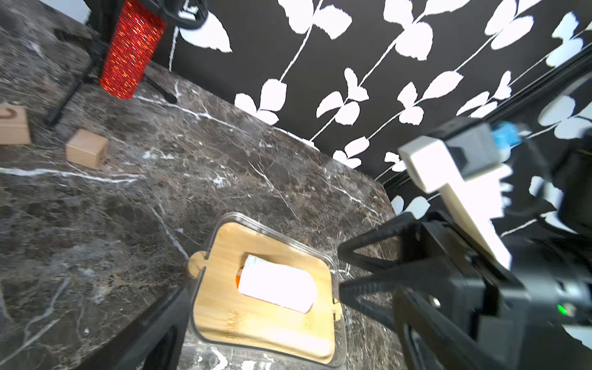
Q: what depth is the point at (296, 138) at
A: Around 68.7 centimeters.
Q: 40 centimeters: is the point at (93, 333) farther than that from the camera? Answer yes or no.
A: no
Q: What is the Euclidean distance between the point at (172, 95) and the point at (105, 136)?
A: I'd say 14.4 centimeters.
Q: farther from camera: the point at (78, 26) or the point at (444, 197)?
A: Probably the point at (78, 26).
Q: i need the depth for the point at (172, 95)
A: Looks like 40.4 centimeters.
Q: Which one is closer to the lens, the point at (422, 337) or the point at (105, 136), in this image?
A: The nearer one is the point at (422, 337).
Q: Could you work out the distance between the point at (78, 26) and the point at (93, 333)?
A: 48.6 centimeters or so.
